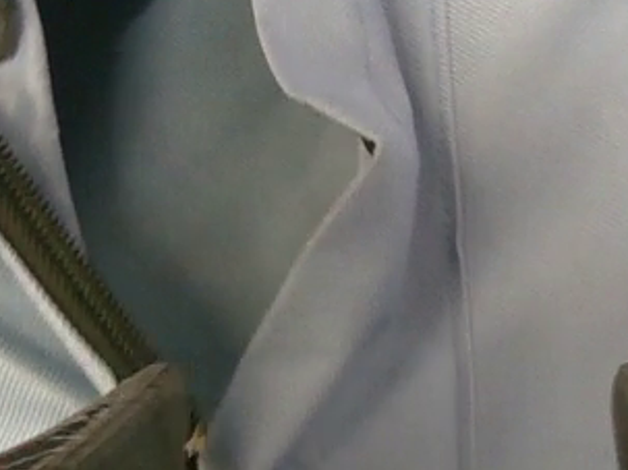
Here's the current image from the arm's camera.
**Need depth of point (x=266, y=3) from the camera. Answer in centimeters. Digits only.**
17.6

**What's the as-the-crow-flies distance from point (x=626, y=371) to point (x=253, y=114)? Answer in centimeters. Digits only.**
10.3

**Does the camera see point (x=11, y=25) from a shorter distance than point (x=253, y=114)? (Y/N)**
Y.

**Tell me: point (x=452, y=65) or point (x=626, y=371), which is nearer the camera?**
point (x=626, y=371)

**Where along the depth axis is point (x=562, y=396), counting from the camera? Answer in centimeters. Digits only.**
16.6

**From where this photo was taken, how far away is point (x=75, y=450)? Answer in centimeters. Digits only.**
10.5

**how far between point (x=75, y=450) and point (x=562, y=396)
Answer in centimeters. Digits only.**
9.7

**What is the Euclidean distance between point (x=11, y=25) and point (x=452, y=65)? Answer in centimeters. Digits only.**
8.8

